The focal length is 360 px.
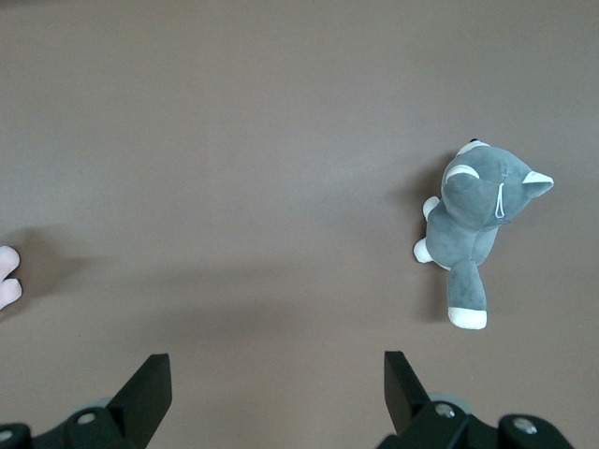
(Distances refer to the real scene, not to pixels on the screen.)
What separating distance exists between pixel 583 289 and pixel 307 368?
19.75 inches

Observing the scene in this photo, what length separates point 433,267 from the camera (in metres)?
0.62

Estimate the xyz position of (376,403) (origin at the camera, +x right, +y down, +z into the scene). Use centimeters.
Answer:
(13.2, 31.4, 63.5)

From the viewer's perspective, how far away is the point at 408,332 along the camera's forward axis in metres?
0.63

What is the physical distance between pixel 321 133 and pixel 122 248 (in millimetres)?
390

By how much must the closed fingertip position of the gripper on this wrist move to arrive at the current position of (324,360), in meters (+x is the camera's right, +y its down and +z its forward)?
(0.050, 0.175, 0.466)

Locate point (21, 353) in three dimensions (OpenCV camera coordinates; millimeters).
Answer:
(-484, 220, 621)

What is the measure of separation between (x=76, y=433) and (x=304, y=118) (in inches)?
22.27

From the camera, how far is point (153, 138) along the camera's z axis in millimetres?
604

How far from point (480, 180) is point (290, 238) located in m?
0.30

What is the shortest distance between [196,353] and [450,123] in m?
0.59

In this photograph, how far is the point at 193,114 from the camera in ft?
1.98

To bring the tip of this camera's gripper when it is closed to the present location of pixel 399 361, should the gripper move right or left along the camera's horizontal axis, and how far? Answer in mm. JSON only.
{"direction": "right", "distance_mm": 47}

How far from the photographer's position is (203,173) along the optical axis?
0.61 meters

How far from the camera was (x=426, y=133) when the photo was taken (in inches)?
24.04

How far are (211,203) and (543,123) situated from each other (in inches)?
22.81

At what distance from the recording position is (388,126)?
1.999ft

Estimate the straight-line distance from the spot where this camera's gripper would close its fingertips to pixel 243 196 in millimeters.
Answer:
469

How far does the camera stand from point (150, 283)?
2.026 ft

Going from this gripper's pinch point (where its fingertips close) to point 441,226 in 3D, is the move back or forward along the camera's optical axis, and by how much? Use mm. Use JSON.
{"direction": "forward", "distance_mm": 385}

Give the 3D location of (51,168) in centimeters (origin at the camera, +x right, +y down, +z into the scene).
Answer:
(-42.1, -9.6, 60.4)

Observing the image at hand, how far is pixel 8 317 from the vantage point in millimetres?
617
